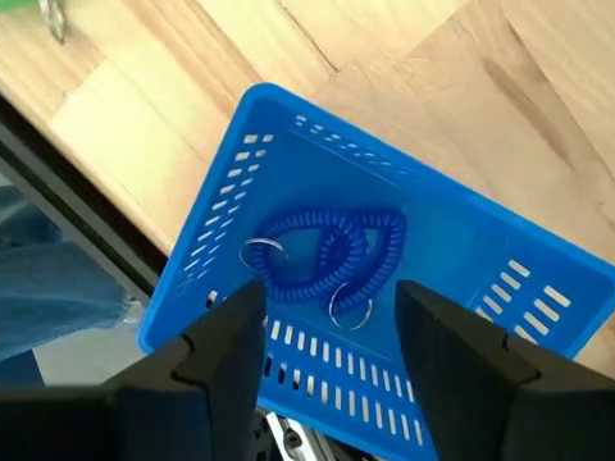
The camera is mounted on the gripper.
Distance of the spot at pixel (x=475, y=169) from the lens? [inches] Approximately 7.8 inches.
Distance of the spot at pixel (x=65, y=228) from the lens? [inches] Approximately 8.1 inches.
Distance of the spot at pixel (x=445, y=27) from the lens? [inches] Approximately 7.1 inches.
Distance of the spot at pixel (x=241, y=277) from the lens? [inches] Approximately 8.3 inches.
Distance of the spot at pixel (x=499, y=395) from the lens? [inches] Approximately 2.5 inches.
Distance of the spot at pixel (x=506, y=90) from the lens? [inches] Approximately 7.3 inches.
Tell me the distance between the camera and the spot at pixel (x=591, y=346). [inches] Approximately 8.9 inches.
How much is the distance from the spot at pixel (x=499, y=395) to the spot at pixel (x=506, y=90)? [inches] Approximately 6.4 inches.
